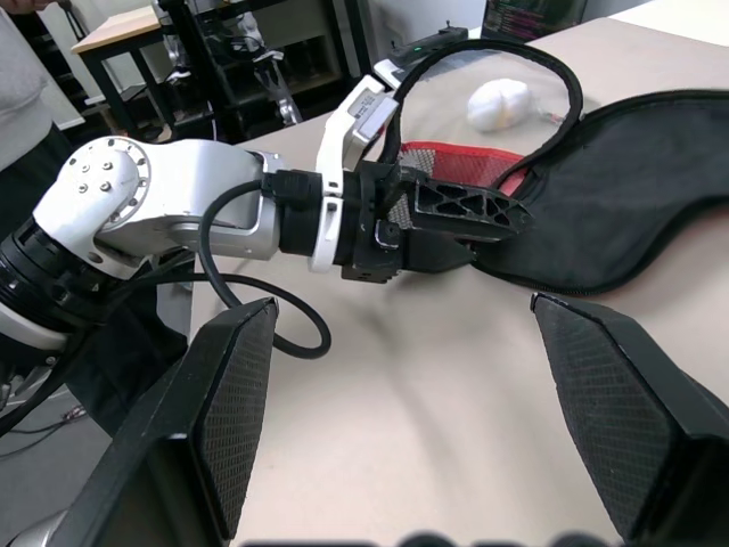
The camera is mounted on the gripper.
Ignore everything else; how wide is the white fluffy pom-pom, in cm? 5.8 cm
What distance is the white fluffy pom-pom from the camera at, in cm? About 41.8 cm.
